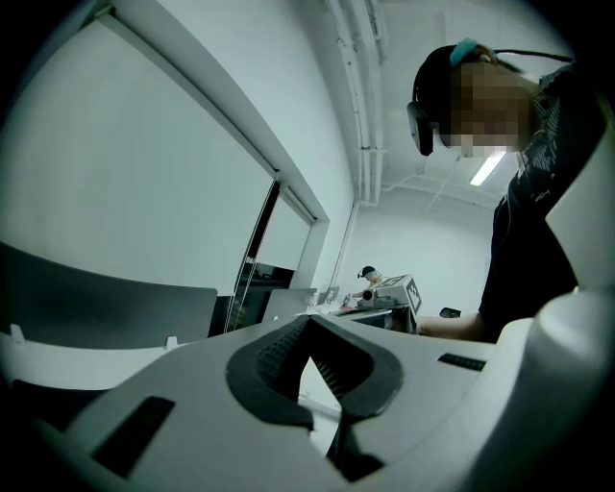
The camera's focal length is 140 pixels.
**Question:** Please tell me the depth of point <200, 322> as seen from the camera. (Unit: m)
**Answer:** 0.449

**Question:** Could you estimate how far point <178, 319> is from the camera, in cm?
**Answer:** 37.0

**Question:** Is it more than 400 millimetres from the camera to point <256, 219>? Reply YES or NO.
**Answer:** YES

